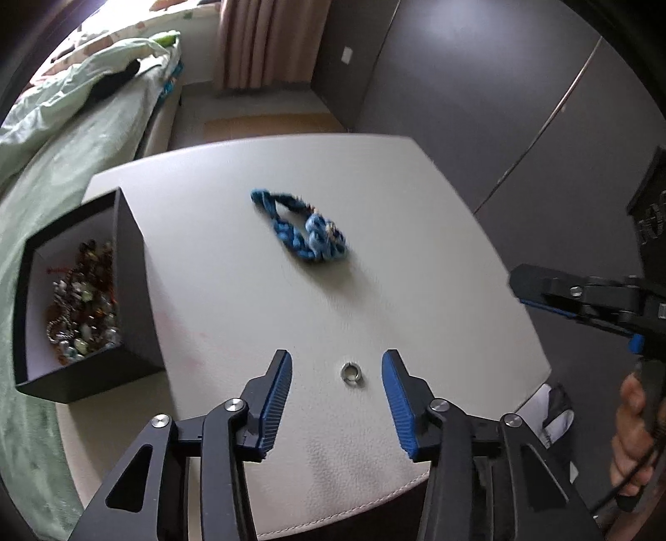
<question>Which of pixel column 281, row 463 and pixel column 277, row 100 is at the greater distance from the camera? Format: JSON</question>
<answer>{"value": "pixel column 277, row 100"}</answer>
<question>Give a pixel on a pale off-white table, and its distance along the optical axis in centimetres. Format: JSON</question>
<answer>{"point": [258, 291], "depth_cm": 17.0}</answer>
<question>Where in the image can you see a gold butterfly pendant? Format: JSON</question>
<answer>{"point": null}</answer>
<question>Pixel column 505, row 291 — depth? Give it in centimetres. Format: JSON</question>
<answer>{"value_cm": 21.8}</answer>
<question>Does this frame include the square black box? Format: JSON</question>
<answer>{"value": true}</answer>
